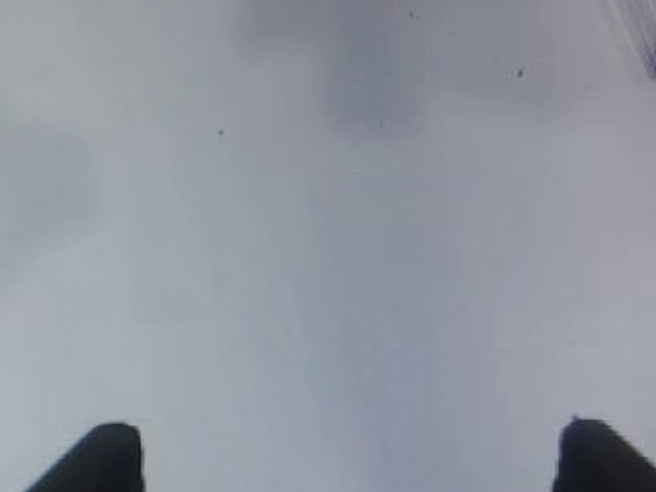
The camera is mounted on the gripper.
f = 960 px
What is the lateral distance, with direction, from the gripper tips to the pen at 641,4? For the pen at 641,4: 8.2 centimeters to the right.
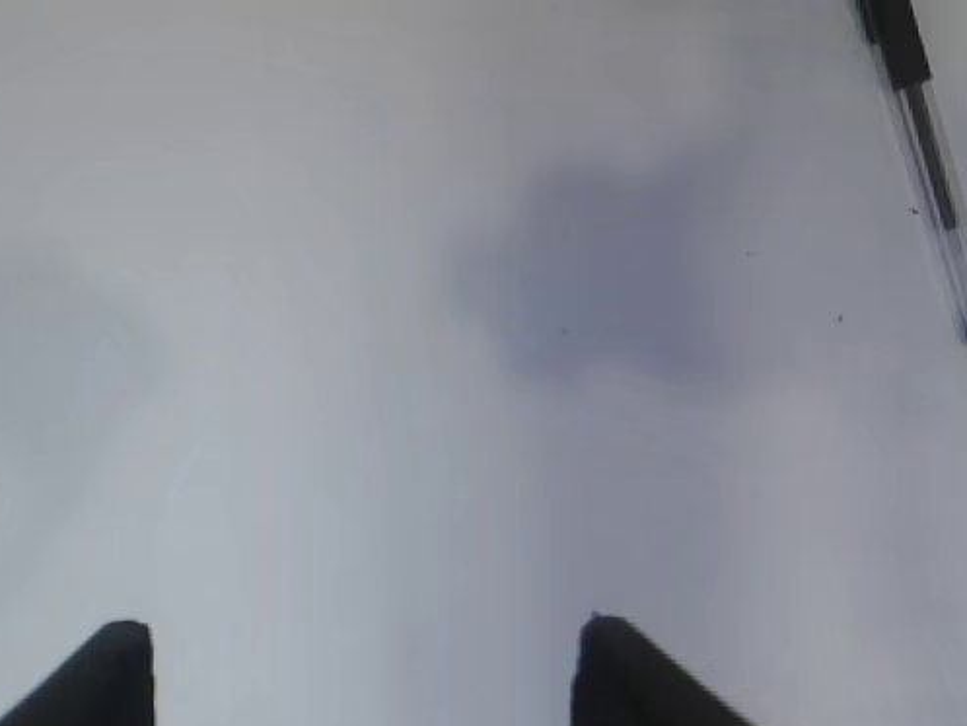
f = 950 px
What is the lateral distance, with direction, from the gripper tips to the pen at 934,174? For the pen at 934,174: 17.8 centimeters to the right.
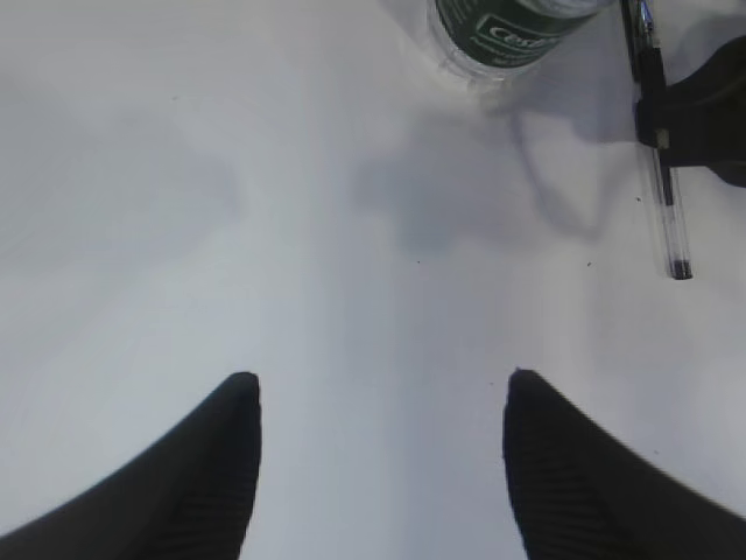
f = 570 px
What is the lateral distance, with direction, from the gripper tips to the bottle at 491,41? For the bottle at 491,41: 4.2 centimeters to the right.
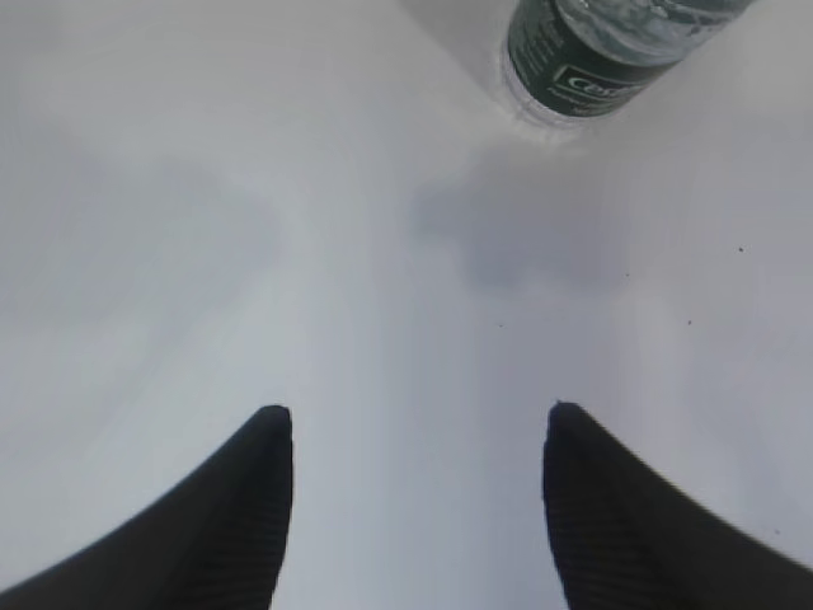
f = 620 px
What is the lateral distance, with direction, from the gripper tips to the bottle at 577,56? For the bottle at 577,56: 5.2 centimeters to the right.
